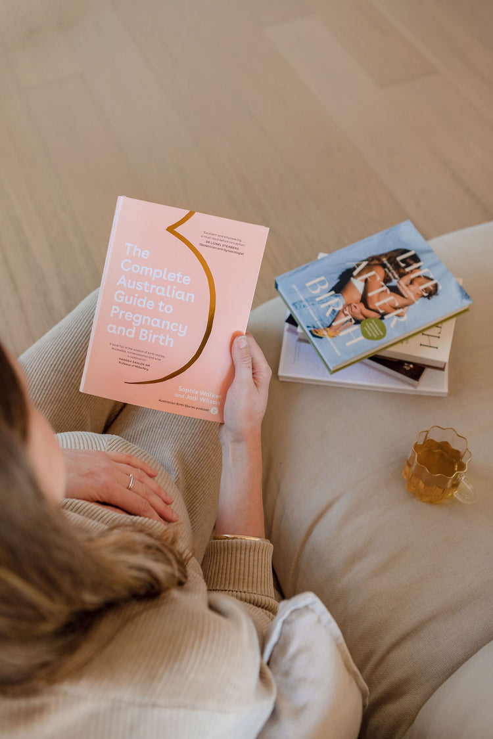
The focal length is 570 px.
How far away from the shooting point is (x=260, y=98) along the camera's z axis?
7.09 ft

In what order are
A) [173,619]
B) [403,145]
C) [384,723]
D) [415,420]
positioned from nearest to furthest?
1. [173,619]
2. [384,723]
3. [415,420]
4. [403,145]

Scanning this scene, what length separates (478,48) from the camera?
2295mm

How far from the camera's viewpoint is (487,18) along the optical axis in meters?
2.39

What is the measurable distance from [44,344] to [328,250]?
1.07 metres

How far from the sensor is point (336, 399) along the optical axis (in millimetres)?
1149

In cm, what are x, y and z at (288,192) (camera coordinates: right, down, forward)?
(14, -61, 197)

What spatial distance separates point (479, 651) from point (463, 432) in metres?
0.41

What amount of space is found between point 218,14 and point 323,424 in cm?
206

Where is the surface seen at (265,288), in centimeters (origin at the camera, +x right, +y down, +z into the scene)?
(6, -26, 182)

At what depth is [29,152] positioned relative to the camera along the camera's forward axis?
2055 mm

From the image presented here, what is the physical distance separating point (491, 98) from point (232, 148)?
3.32 feet

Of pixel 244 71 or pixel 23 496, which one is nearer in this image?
pixel 23 496

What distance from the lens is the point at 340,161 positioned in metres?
2.03

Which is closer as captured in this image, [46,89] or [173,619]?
[173,619]

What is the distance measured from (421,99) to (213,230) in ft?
5.32

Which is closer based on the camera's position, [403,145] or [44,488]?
[44,488]

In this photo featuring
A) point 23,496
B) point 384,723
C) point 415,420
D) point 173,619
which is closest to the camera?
point 23,496

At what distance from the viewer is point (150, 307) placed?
0.96 metres

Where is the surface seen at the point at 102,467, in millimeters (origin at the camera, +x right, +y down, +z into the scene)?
(-215, 146, 853)

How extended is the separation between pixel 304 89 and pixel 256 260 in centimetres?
153

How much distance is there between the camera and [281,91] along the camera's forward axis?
2180mm

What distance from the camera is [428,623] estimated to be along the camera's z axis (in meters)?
0.88
